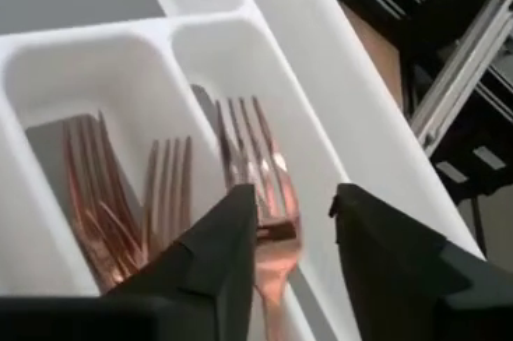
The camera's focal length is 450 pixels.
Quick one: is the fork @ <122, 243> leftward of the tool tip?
yes
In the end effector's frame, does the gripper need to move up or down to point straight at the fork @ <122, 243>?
Shift down.
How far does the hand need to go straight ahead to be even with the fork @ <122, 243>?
Still 0.028 meters.
